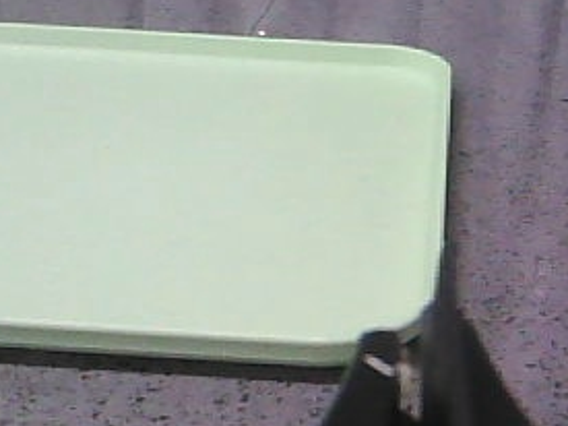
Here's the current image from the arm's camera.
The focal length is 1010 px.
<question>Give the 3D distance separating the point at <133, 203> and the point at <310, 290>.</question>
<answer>Somewhere around 8.7 cm.</answer>
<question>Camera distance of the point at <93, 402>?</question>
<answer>27.7 cm, roughly.</answer>
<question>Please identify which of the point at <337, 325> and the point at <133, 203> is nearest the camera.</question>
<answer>The nearer one is the point at <337, 325>.</answer>
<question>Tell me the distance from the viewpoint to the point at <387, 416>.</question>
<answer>I'd estimate 9.3 cm.</answer>
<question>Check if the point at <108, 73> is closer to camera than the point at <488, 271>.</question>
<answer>no</answer>
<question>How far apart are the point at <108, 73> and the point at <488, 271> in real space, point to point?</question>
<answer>About 24.0 cm, straight-line.</answer>
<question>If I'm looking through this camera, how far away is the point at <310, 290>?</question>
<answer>I'd estimate 31.8 cm.</answer>
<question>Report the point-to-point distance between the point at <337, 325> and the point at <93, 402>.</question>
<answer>Around 7.1 cm.</answer>
